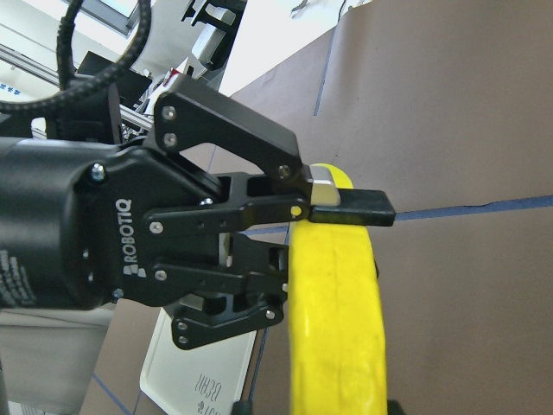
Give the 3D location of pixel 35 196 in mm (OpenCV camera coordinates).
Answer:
(-99, -4, 164)

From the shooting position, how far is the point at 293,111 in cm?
75.8

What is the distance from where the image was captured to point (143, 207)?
0.182 meters

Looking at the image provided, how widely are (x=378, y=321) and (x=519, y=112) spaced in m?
0.336

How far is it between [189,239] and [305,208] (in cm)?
5.7

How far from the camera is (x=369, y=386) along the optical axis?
0.135 metres

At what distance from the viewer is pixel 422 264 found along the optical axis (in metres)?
0.413

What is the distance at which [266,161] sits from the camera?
0.172m

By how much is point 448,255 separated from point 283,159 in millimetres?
286

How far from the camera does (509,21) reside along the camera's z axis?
17.14 inches

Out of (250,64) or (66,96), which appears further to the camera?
(250,64)

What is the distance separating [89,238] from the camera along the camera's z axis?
0.181m

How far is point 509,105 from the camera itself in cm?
40.0

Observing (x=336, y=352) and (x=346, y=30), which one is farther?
(x=346, y=30)

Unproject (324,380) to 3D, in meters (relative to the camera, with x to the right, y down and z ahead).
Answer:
(0.016, 0.060, 0.138)

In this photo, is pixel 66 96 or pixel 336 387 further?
pixel 66 96

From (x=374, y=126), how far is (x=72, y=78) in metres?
0.435

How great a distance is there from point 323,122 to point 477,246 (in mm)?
354

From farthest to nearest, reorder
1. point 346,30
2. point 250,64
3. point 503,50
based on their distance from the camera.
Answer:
1. point 250,64
2. point 346,30
3. point 503,50

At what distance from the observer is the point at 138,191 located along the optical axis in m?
0.179

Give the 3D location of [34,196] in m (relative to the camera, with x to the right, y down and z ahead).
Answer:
(-0.099, -0.004, 0.163)

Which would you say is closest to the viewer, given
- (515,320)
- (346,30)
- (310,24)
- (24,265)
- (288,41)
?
(24,265)
